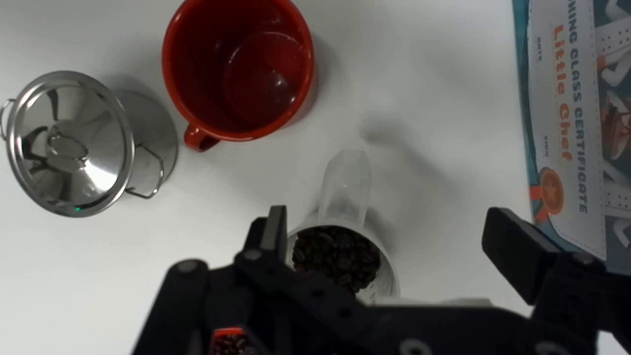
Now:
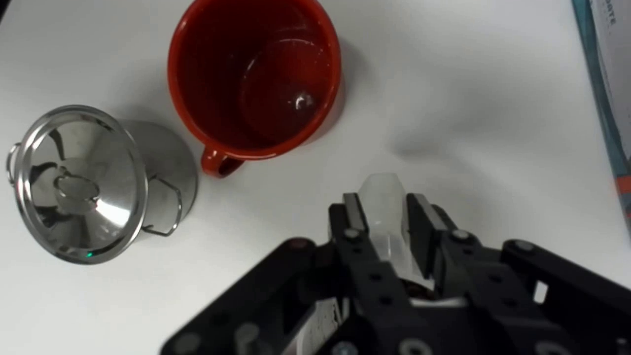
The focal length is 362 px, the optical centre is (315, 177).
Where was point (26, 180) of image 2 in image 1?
[18, 137]
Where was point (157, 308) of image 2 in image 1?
[131, 263]
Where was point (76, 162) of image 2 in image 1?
[68, 124]
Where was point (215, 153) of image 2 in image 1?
[197, 130]
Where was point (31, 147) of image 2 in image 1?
[25, 104]
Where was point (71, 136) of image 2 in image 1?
[65, 100]
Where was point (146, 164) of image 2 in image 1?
[133, 133]
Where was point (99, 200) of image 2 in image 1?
[88, 160]
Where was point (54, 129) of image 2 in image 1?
[51, 91]
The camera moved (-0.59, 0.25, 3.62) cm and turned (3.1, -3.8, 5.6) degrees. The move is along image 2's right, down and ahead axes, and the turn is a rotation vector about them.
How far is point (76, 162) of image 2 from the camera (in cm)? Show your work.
In image 1: (68, 124)
Lens distortion: small
Without the rotation = (68, 124) rotated by (-3.1, 3.8, -5.6) degrees = (100, 168)
Parallax in x = 100 − 76 = 24 px
Pixels from centre = 100 − 315 = -215 px
Depth = (focal length × move right − pixels from centre × move ahead) ÷ parallax = (362 × (-0.59) − (-215) × 3.62) ÷ 24 = (-213.58 − (-778.3)) ÷ 24 = 564.72 ÷ 24 = 23.5 cm
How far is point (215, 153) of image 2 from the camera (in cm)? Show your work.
In image 1: (197, 130)
Lens distortion: small
Without the rotation = (197, 130) rotated by (-3.1, 3.8, -5.6) degrees = (221, 161)
Parallax in y = 161 − 153 = 8 px, too small to triangulate
Estimated depth ≈ 20.9 cm
